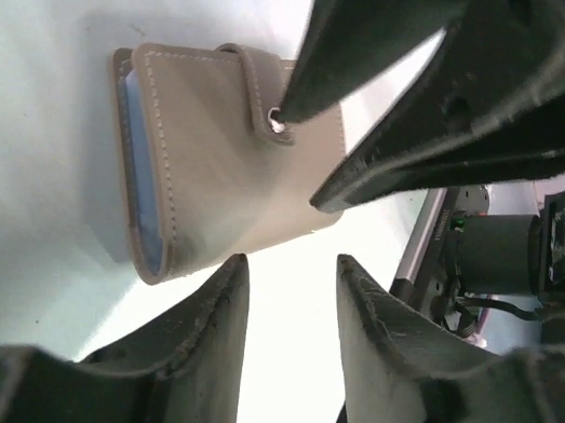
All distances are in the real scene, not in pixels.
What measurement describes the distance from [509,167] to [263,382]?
136mm

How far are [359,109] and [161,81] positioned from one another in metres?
0.16

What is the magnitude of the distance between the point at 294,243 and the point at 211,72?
0.10m

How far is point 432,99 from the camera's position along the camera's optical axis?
0.10 metres

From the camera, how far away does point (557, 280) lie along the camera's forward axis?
0.29 metres

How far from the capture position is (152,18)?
16.4 centimetres

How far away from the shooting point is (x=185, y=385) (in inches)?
2.66

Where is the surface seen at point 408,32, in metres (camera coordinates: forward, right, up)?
(0.142, 0.039, 0.056)

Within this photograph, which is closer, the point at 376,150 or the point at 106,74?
the point at 376,150

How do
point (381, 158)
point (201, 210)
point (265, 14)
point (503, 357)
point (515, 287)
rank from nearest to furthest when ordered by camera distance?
point (503, 357)
point (381, 158)
point (201, 210)
point (265, 14)
point (515, 287)

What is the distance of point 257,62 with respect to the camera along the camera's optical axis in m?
0.17

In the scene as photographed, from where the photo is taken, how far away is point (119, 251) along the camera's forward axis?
0.500 ft

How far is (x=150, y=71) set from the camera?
0.14 meters

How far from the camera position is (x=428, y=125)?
0.336 ft

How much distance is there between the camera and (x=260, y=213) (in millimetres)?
172

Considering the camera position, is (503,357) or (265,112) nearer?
(503,357)

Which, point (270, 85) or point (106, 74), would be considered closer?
point (106, 74)

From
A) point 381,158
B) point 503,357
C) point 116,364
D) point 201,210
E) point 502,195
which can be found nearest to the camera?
point 503,357

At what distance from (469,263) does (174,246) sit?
26.9 cm

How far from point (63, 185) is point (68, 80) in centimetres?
3.2

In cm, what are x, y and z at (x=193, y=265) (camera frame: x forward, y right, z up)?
(15.3, -2.9, -1.8)

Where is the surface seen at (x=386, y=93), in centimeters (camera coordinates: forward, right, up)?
(30.5, 6.9, 7.8)

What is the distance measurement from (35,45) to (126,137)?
3.5 centimetres
